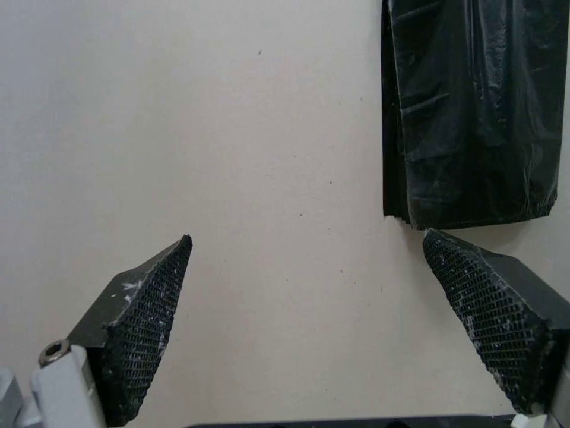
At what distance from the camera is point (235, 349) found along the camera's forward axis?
0.62 metres

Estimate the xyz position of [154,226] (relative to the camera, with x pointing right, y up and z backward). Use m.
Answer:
(-0.265, -0.014, -0.591)

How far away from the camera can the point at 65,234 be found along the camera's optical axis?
606mm

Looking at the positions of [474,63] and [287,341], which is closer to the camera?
[474,63]

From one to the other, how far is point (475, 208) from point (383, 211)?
0.15 m

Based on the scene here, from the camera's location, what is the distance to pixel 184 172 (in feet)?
1.88

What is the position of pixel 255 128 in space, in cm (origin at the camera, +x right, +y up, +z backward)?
(-5.6, 12.7, -55.3)

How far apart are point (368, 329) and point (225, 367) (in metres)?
0.31

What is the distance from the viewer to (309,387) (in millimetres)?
622

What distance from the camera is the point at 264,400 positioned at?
0.63m

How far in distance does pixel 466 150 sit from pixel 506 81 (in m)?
0.09

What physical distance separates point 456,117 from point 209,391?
0.62 m

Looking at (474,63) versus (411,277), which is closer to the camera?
(474,63)

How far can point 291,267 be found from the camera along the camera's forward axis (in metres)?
0.58

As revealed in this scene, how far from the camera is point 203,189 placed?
57.5cm

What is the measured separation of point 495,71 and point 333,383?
0.51 metres

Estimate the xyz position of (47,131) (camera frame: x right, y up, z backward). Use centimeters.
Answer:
(-47.9, 13.1, -58.0)

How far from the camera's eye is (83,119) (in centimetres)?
57.3

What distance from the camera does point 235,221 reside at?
57.8 cm

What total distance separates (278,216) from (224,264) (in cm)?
13.5

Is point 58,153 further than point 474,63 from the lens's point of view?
Yes
